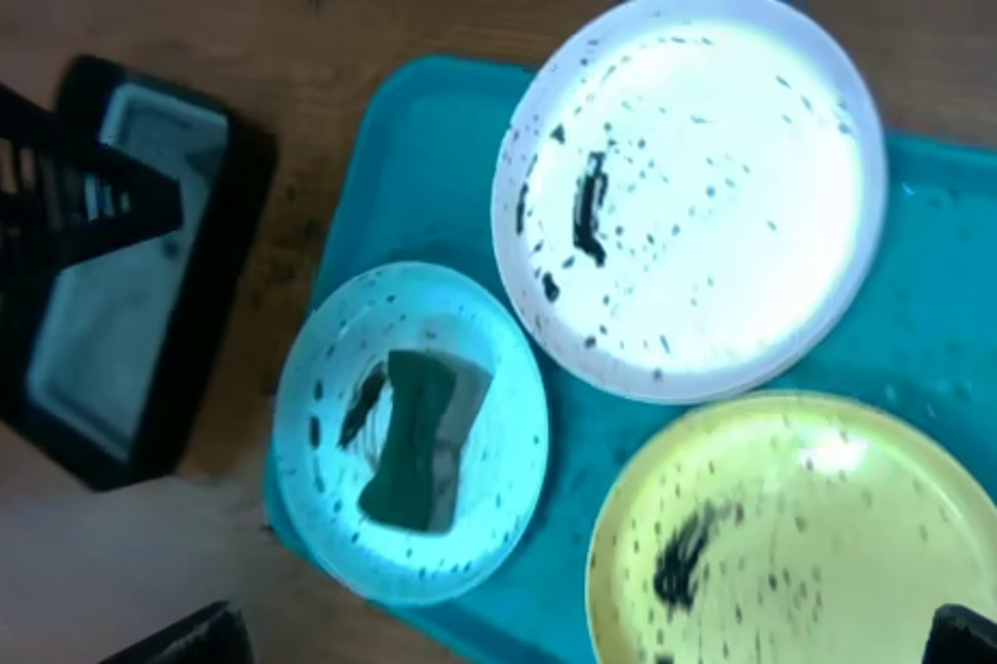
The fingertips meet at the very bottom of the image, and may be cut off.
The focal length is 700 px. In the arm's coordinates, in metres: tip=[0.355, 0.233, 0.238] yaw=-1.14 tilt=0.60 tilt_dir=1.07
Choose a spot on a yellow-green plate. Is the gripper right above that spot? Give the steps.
Yellow-green plate: at (806, 583)
Spot straight below the gripper: (788, 485)
Gap right in the image ≈ 0.008 m
Gap up in the image ≈ -0.043 m
Image right, in the arm's axes = (cos(yaw), sin(yaw)) = (cos(-1.14), sin(-1.14)) = (0.418, -0.909)
Image up, in the arm's axes = (-sin(yaw), cos(yaw)) = (0.909, 0.418)
Move = gap right × image right + gap up × image up = 0.008 × (0.418, -0.909) + (-0.043) × (0.909, 0.418) = (-0.036, -0.025) m
New position = tip + move = (0.355, 0.233) + (-0.036, -0.025) = (0.319, 0.208) m
Distance to move = √((-0.036)² + (-0.025)²) = 0.044 m
Lined up (within 0.02 m)? 0.044 ≥ 0.02, so no
